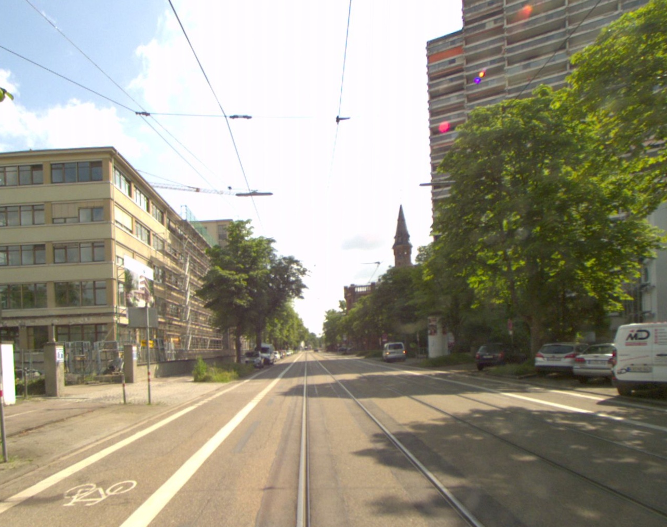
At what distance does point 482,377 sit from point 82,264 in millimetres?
37667

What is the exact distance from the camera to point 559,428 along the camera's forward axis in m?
9.00

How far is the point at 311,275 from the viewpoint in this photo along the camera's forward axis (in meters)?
47.9

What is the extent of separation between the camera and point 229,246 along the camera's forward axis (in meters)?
37.0

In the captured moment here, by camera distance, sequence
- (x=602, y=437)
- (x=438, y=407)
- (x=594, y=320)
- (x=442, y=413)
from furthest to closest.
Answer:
(x=594, y=320) → (x=438, y=407) → (x=442, y=413) → (x=602, y=437)

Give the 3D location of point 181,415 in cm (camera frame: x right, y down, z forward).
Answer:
(-419, 408, 1209)

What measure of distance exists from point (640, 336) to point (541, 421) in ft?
14.5

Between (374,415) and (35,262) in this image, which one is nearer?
(374,415)

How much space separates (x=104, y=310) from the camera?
141ft

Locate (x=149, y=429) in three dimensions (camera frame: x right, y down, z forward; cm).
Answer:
(-426, 376, 1004)

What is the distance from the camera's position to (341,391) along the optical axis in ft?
56.8

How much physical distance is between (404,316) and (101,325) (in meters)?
33.6

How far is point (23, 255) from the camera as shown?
43.7 m

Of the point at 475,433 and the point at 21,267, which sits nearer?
the point at 475,433

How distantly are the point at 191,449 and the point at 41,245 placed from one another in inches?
1770

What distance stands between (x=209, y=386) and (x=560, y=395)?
15.6 m

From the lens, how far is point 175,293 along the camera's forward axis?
210ft

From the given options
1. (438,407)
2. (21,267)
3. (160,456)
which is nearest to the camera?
(160,456)

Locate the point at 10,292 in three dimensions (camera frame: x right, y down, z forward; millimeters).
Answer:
(-31275, 2556, 42923)

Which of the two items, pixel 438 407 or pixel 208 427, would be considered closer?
pixel 208 427

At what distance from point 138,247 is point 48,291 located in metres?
10.7

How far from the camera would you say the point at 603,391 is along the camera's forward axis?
16.0 metres

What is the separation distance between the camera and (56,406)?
1359 centimetres
